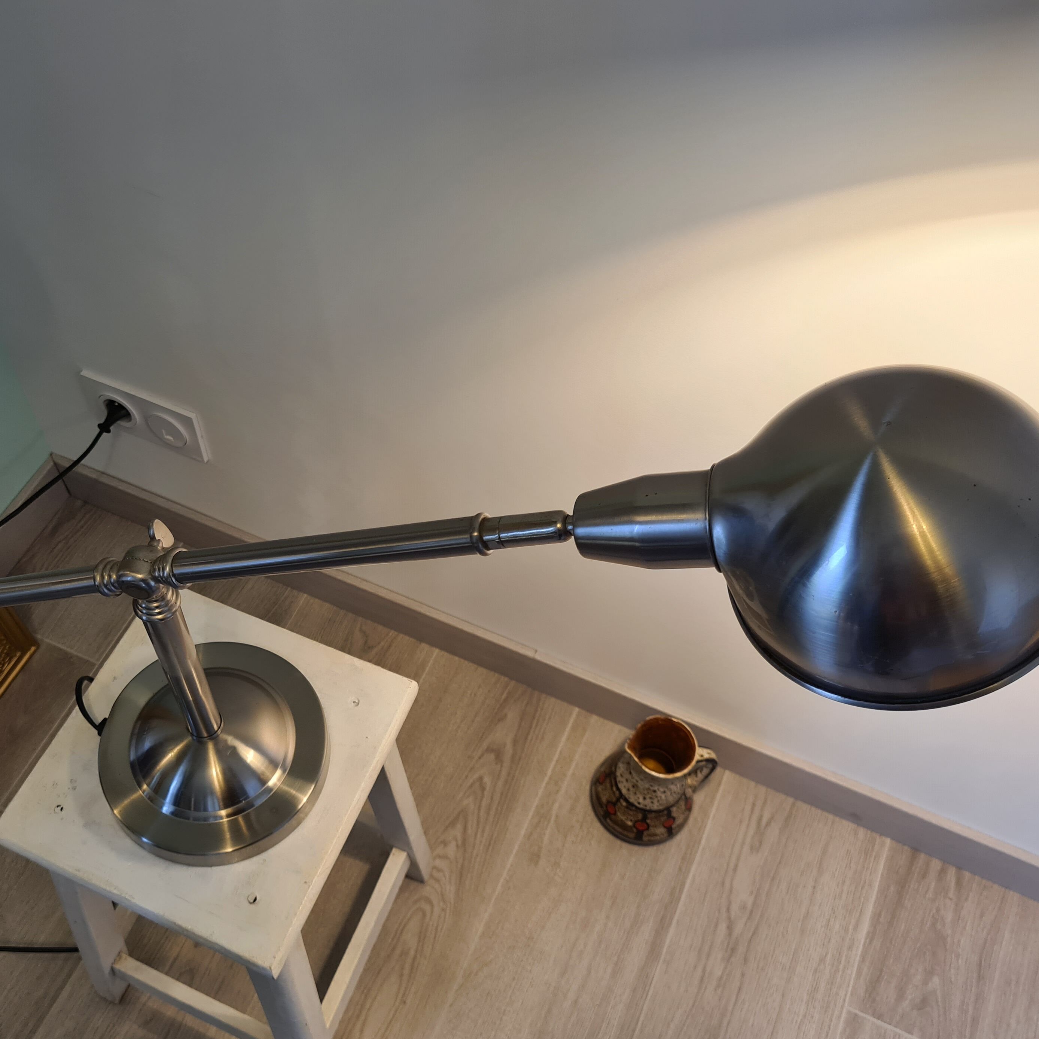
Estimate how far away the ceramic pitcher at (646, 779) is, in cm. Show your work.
Opposite edges: (693, 734), (605, 828)
Physical size ≈ 14.9 cm
Size in pixels = sqrt((693 - 605)^2 + (828 - 734)^2) = 129 px
Focal length ≈ 1130 px
Distance = focal length * physical size / size in pixels = 1130 * 14.9 / 129 = 130.5 cm
